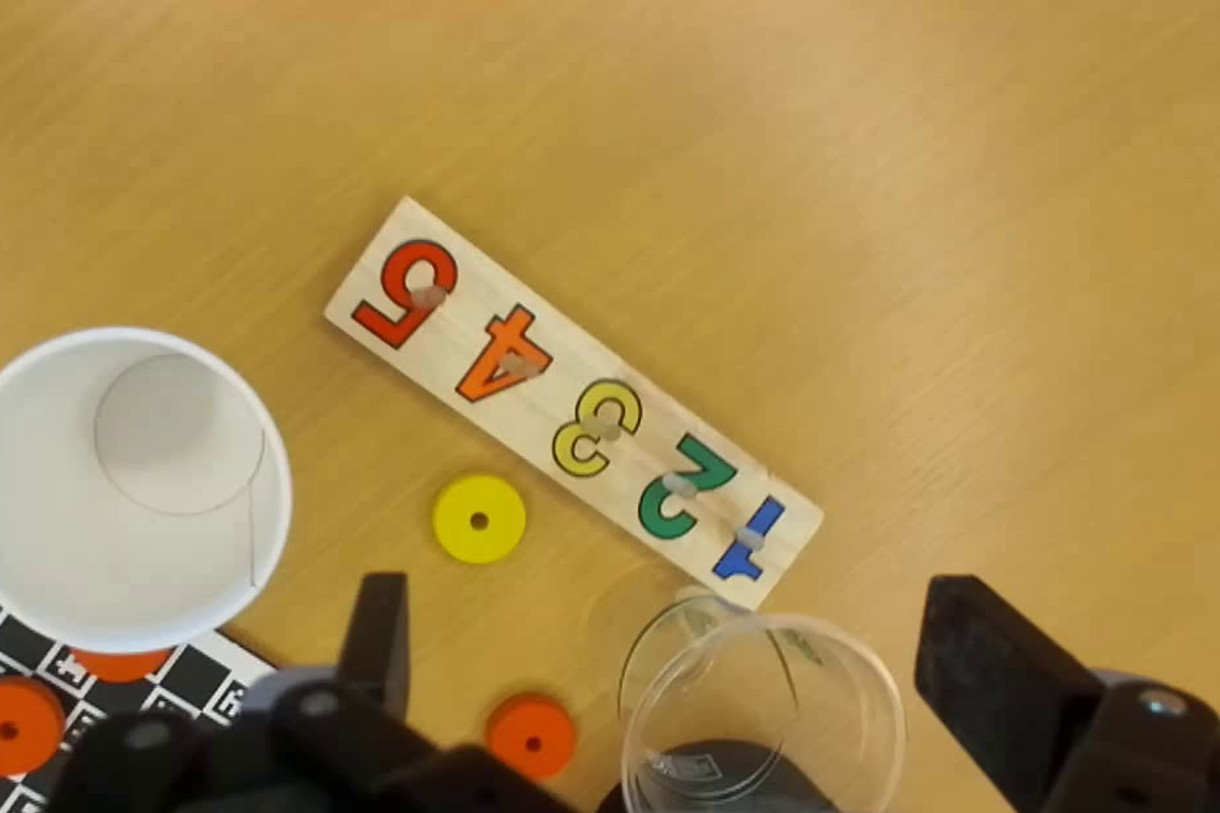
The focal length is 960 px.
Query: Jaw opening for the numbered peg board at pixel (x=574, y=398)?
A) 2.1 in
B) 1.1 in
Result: A) 2.1 in
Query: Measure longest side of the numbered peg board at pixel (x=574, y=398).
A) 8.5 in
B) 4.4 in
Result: A) 8.5 in
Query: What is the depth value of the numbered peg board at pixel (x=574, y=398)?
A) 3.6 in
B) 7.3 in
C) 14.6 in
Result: C) 14.6 in
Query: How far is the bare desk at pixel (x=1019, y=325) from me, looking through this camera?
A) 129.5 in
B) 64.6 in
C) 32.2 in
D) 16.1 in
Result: D) 16.1 in
